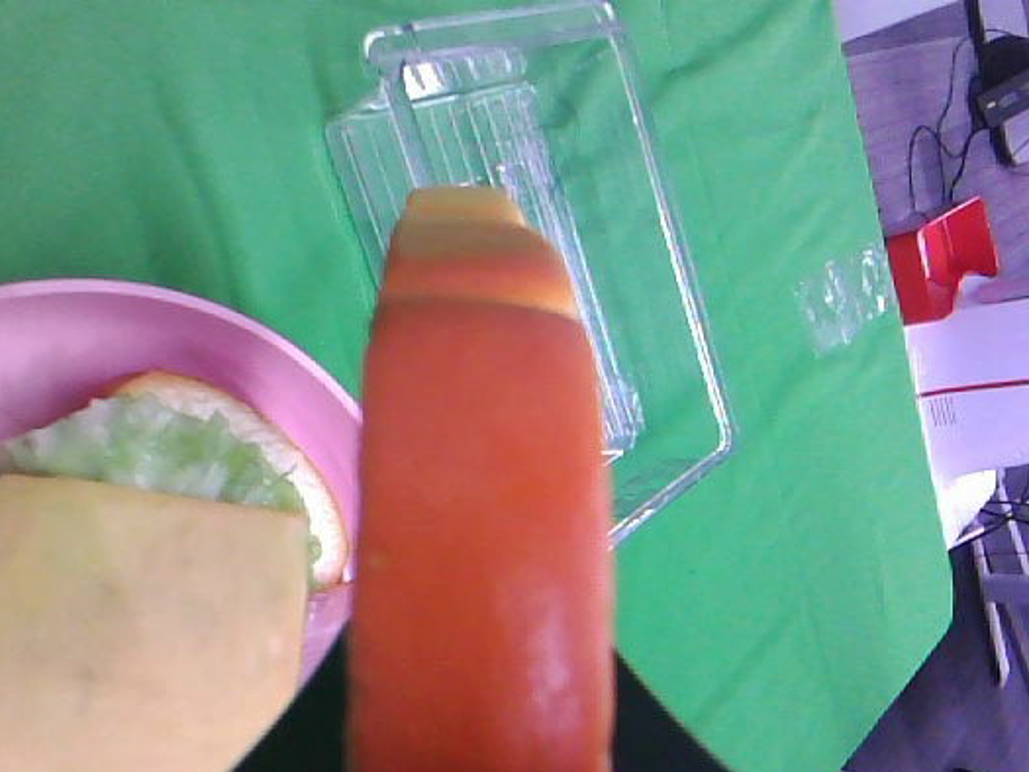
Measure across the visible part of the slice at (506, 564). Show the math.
Actual span ~ 1.9 cm
Opposite edges: (359, 564), (610, 564)
Apparent span = 610 - 359 = 251 px
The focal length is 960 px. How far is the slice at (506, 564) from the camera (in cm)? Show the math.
Depth = focal length * actual span / apparent span = 960 * 1.9 / 251 = 7.3 cm
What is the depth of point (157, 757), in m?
0.25
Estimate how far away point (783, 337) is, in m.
0.55
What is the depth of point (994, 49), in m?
2.74
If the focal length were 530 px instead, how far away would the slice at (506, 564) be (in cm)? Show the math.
Depth = focal length * actual span / apparent span = 530 * 1.9 / 251 = 4.0 cm
